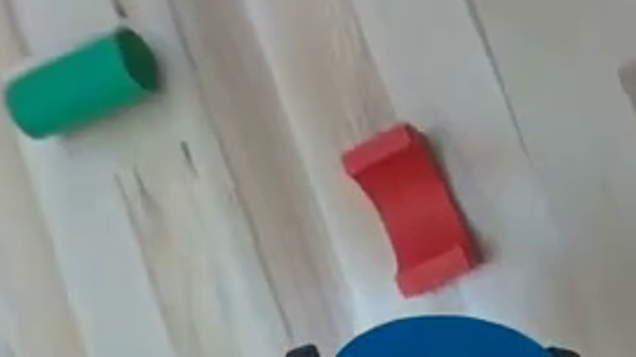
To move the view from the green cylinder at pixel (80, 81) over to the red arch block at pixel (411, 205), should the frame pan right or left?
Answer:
Right
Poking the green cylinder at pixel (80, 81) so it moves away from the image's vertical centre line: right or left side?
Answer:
Right
